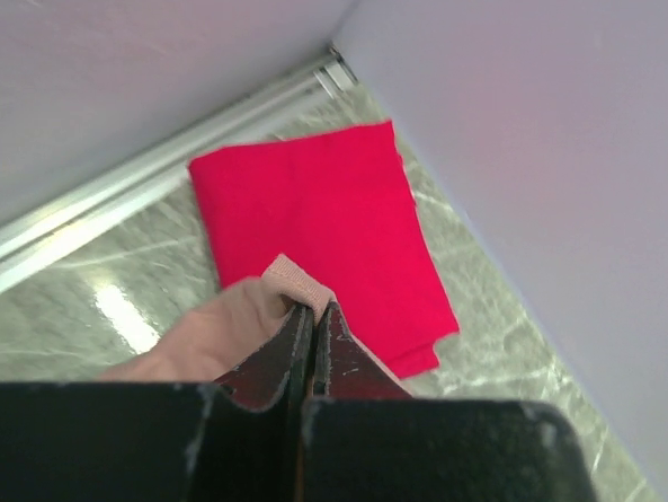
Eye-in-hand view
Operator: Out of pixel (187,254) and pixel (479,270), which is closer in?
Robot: pixel (187,254)
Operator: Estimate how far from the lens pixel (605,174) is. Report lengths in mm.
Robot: 387
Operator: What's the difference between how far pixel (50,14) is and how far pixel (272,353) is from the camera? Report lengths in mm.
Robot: 110
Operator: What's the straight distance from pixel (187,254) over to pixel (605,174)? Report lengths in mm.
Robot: 372
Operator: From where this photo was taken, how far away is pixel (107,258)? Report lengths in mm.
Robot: 348
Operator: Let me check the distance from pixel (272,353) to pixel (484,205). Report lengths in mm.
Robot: 451
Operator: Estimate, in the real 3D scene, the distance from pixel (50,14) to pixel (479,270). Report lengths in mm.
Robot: 455
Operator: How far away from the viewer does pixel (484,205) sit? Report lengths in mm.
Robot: 500
